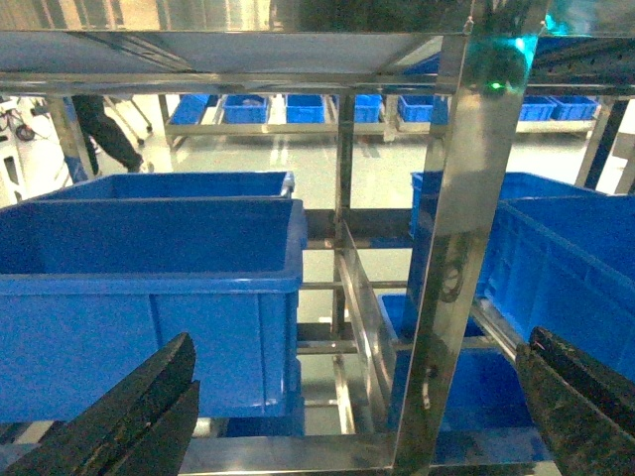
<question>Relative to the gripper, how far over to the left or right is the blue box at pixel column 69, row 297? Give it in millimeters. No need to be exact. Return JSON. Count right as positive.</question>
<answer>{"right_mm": -244}</answer>
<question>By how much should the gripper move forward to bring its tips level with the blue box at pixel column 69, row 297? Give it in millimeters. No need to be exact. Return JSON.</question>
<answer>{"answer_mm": 221}</answer>
